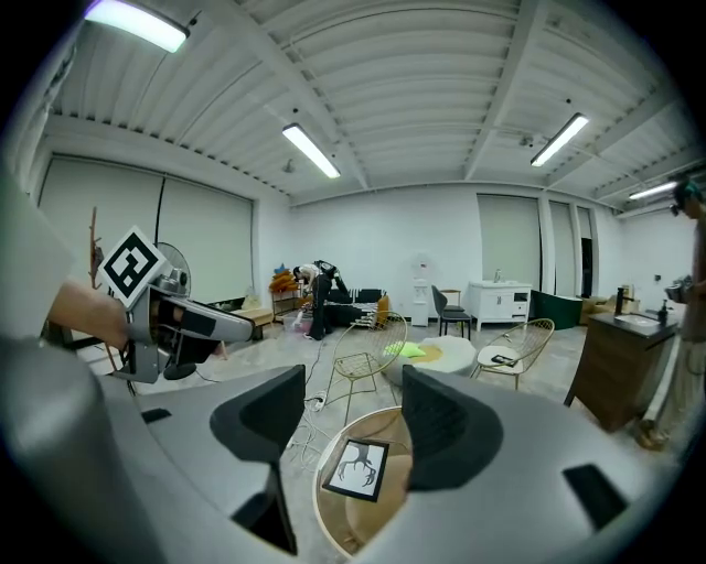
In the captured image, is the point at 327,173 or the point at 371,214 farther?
the point at 371,214

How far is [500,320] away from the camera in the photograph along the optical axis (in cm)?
215.2

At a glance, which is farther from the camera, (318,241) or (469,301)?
(318,241)

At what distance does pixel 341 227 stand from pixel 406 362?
2908 millimetres

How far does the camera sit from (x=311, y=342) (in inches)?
90.99

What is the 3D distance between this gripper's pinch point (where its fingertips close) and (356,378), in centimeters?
84.6

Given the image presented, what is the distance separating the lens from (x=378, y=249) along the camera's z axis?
3.16 m

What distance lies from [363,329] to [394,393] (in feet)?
5.13

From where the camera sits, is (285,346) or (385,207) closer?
(285,346)

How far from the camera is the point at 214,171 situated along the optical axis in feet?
5.92

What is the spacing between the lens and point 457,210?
262.0 centimetres

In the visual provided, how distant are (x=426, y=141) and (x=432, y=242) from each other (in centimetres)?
167.6

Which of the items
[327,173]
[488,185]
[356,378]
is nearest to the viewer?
[356,378]

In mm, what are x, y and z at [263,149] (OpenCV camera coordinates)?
(-1273, -1977, 1822)

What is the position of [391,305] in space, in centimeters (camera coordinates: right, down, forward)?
(77.1, 37.8, 320.1)

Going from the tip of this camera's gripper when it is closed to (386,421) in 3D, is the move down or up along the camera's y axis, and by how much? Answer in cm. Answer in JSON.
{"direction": "down", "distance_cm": 49.0}

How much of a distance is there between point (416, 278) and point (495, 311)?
1.45m

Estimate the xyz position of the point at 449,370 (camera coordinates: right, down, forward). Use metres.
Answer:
(0.682, 0.589, 0.993)

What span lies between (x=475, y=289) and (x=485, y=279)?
1.736ft

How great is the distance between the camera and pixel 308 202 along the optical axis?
3385 mm

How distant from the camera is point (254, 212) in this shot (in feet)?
9.39

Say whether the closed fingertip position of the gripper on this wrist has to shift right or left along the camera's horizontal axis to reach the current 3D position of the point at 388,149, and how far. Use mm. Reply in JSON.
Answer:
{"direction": "right", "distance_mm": 555}

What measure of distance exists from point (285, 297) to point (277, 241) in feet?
4.07

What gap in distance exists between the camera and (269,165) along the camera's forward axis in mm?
2245

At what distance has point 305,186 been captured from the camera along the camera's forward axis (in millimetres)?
3151

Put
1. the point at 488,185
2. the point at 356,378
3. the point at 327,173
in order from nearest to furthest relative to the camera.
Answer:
the point at 356,378 → the point at 327,173 → the point at 488,185

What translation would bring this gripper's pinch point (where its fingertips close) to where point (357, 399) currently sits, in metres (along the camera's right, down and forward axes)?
(0.057, 0.843, 1.067)
